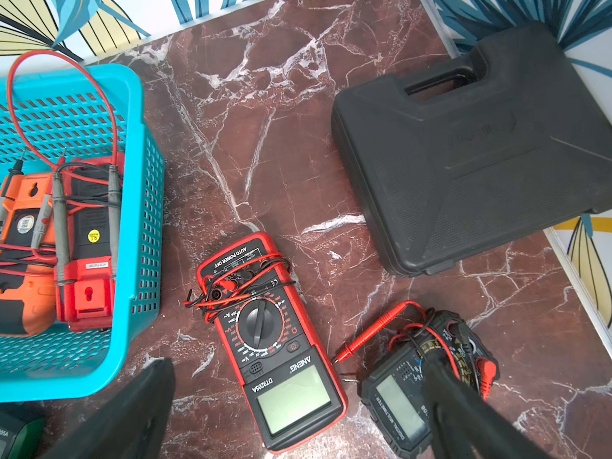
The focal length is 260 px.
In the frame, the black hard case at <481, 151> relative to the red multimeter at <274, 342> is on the right.
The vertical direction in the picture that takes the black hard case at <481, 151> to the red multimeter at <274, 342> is down.
